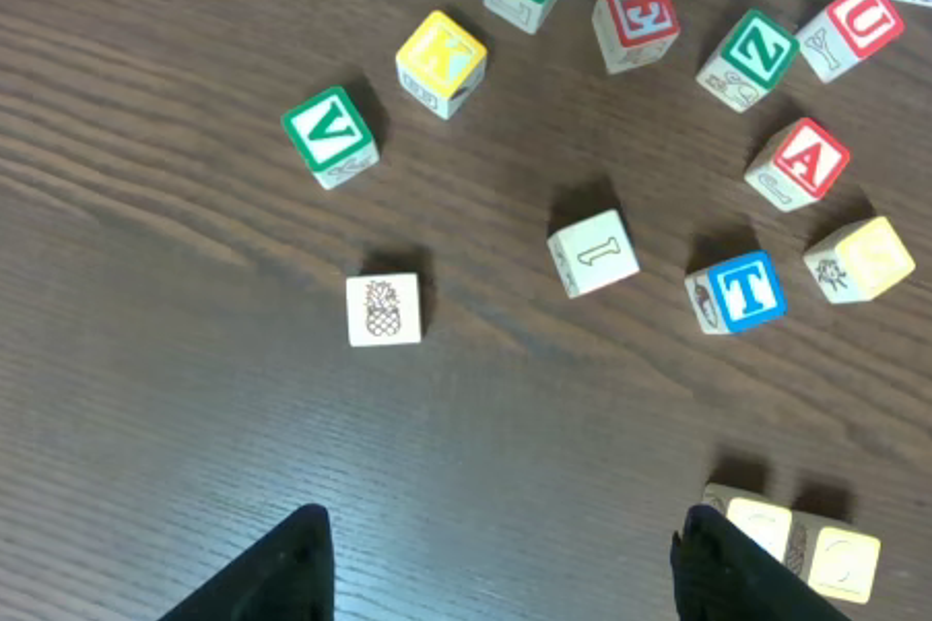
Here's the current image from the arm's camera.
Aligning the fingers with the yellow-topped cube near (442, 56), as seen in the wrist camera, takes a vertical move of 0.04 meters up.
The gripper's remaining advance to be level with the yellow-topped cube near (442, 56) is 0.24 meters.
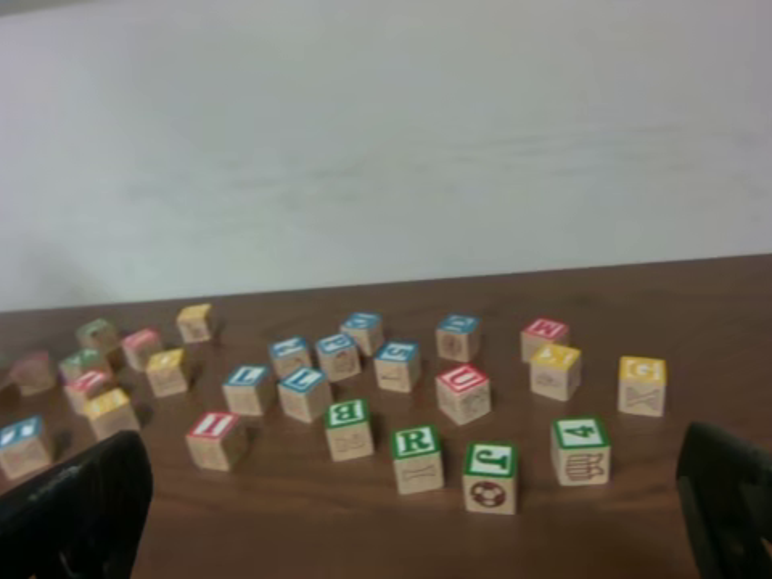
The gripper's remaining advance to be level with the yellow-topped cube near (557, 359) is 0.27 meters.
